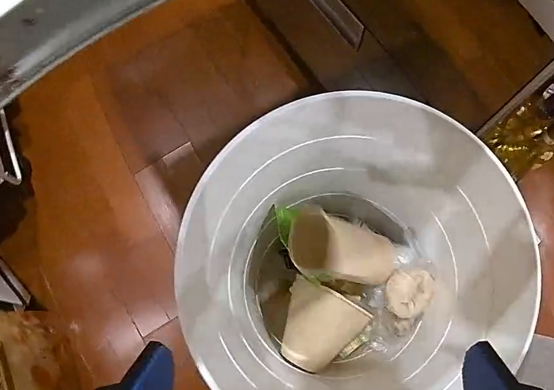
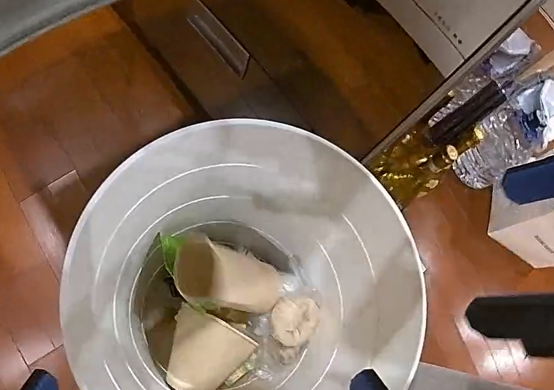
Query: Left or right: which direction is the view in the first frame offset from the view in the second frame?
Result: left
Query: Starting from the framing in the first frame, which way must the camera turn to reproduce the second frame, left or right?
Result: right
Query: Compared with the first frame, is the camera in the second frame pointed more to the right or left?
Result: right
